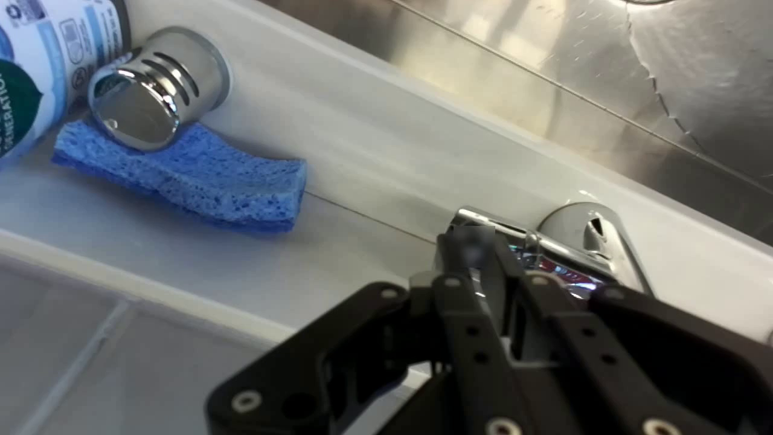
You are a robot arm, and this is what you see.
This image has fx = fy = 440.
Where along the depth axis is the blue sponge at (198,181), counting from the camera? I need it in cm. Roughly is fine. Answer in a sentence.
From the lens, the blue sponge at (198,181) is about 22 cm away.

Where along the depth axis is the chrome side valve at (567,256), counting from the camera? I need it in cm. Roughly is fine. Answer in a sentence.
The camera is separated from the chrome side valve at (567,256) by 22 cm.

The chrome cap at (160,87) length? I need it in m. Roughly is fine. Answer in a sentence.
The estimate for the length of the chrome cap at (160,87) is 0.07 m.

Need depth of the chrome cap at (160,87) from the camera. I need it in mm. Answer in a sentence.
From the viewpoint of this photo, the chrome cap at (160,87) is 199 mm away.

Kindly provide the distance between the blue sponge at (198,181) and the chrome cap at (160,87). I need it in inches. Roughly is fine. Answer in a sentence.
The straight-line distance between the blue sponge at (198,181) and the chrome cap at (160,87) is 2 in.

